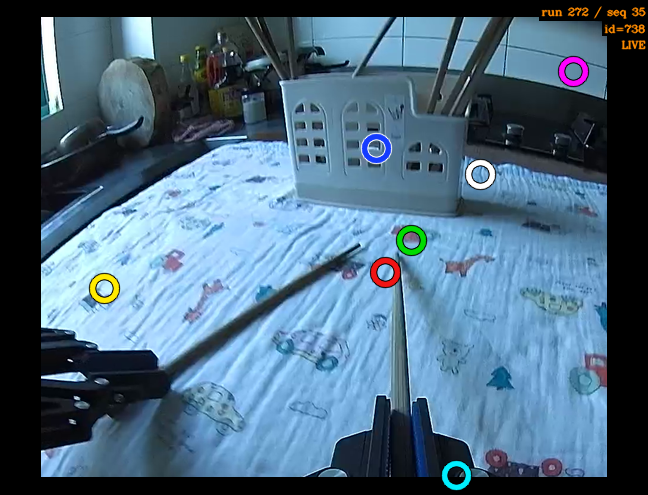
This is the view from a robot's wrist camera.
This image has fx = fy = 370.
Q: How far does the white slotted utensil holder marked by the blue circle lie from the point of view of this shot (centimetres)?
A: 35.9
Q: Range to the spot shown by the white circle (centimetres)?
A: 47.0
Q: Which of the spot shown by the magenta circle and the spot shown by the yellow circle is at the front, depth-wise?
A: spot shown by the yellow circle
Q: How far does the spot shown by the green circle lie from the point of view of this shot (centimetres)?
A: 33.1
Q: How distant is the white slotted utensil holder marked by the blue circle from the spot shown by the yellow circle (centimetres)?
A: 31.0
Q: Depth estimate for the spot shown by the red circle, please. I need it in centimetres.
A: 28.5
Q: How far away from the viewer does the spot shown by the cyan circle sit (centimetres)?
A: 6.9
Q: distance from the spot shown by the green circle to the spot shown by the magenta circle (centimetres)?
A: 99.8
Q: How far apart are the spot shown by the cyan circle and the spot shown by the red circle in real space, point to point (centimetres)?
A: 21.9
